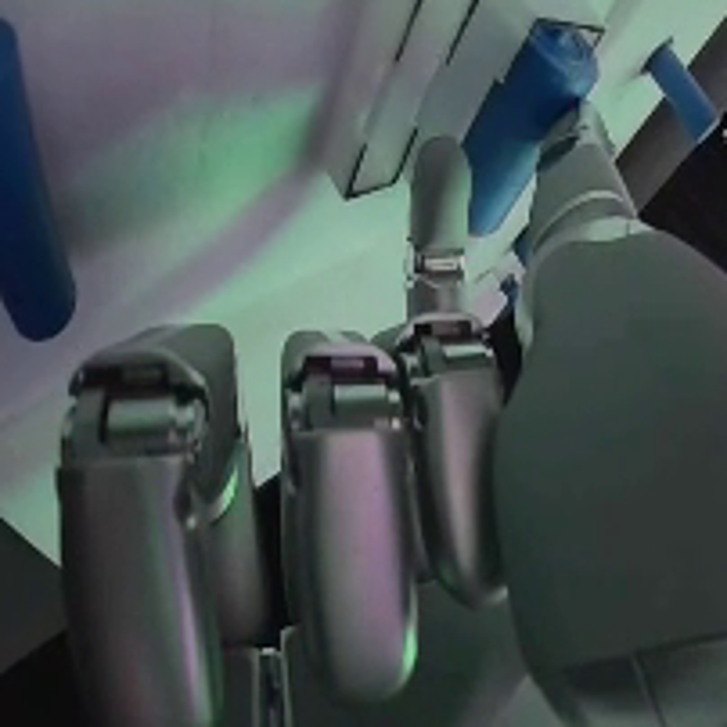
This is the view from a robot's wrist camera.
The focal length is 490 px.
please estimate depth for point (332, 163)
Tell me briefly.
Around 124 millimetres.

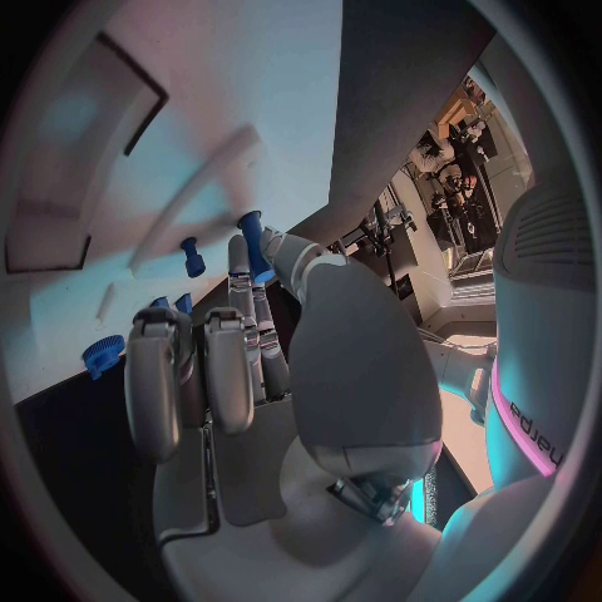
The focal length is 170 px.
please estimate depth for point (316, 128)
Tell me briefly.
Around 83 millimetres.

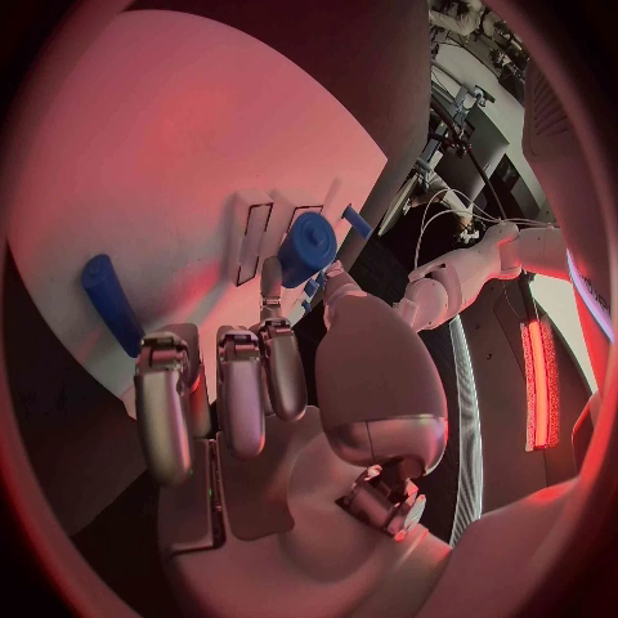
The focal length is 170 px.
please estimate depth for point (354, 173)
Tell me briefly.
Around 173 millimetres.

